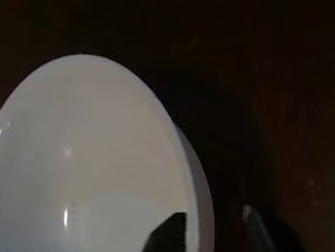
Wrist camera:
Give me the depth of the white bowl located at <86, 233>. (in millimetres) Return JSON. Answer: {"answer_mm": 240}
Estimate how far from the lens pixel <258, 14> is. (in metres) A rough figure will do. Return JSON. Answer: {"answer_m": 0.21}
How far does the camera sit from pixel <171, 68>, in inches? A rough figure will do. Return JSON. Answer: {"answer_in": 9}
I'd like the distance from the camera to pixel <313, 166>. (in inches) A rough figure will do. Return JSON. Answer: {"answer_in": 7}
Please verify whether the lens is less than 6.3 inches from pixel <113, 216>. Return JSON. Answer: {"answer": false}
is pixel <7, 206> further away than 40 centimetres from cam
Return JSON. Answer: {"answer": false}
